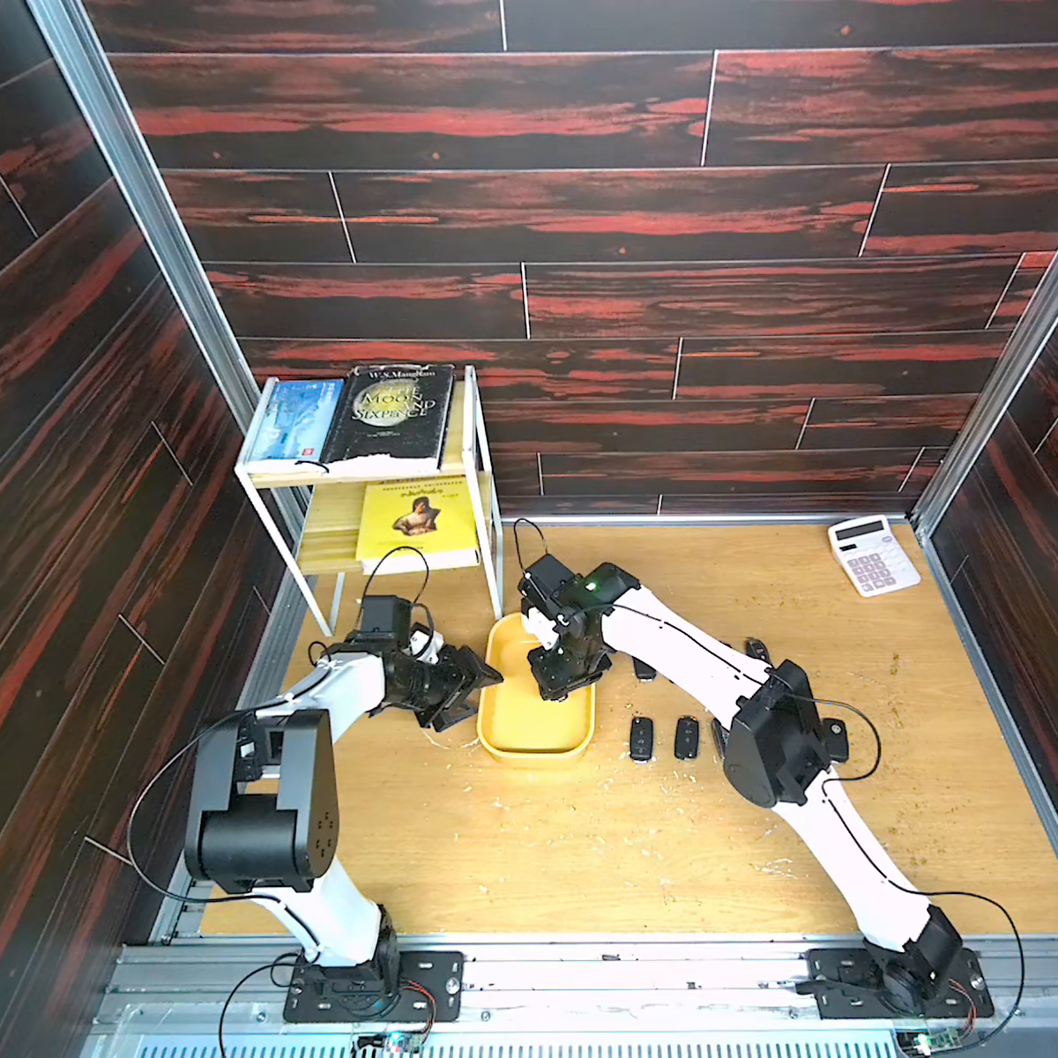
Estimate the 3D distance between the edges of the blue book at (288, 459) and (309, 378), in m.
0.154
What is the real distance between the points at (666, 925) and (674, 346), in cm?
79.9
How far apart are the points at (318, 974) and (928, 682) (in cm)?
91.7
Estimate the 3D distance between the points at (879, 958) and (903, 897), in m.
0.078
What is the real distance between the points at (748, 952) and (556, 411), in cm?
82.2
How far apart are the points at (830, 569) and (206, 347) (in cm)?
107.2
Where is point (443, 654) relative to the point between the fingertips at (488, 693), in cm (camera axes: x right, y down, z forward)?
-5.0, -6.3, -7.0
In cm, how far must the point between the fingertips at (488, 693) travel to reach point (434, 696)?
12.2
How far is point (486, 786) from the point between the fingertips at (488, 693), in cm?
12.9
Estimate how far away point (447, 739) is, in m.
0.955
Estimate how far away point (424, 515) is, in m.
0.975
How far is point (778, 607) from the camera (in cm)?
111.1
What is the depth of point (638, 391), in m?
1.028
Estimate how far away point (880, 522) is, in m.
1.181
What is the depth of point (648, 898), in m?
0.824
